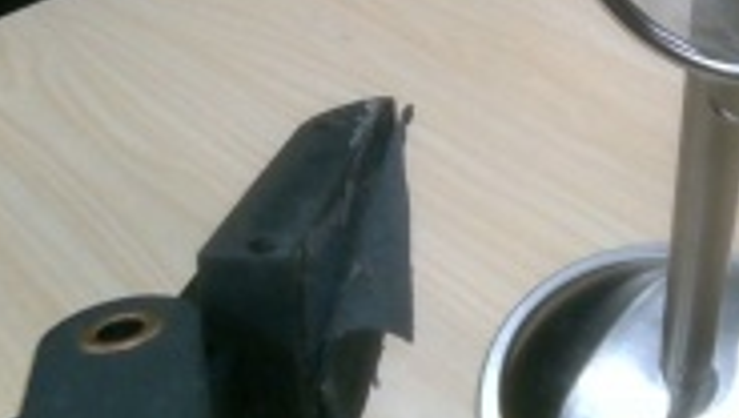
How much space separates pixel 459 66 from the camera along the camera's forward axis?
0.478 metres

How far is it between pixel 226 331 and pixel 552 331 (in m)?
0.283

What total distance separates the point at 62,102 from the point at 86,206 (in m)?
0.095

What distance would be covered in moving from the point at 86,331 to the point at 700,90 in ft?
0.592

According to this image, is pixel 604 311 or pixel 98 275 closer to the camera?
pixel 604 311

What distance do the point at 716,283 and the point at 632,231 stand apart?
11.9 cm

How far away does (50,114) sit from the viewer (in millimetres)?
508

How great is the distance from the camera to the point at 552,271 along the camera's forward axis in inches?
14.51

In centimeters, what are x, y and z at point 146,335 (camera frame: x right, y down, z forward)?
(-1.6, 0.9, 7.0)

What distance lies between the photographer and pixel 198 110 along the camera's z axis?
0.489 m

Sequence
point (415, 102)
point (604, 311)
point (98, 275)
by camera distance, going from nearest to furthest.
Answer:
point (604, 311)
point (98, 275)
point (415, 102)

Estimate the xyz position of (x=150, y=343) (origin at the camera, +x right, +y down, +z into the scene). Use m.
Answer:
(-0.015, 0.009, 0.069)

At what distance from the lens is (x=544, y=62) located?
470mm

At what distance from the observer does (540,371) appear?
1.086 feet

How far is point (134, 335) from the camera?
7.2 centimetres

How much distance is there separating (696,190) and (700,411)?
0.111m

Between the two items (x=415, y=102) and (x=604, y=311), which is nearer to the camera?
(x=604, y=311)

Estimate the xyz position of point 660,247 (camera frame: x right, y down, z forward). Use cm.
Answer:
(12.5, 1.7, 36.4)

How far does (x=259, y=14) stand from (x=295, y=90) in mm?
88

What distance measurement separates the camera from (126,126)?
1.604ft

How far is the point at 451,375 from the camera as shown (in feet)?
1.124

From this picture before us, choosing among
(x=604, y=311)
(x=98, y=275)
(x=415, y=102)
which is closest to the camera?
(x=604, y=311)
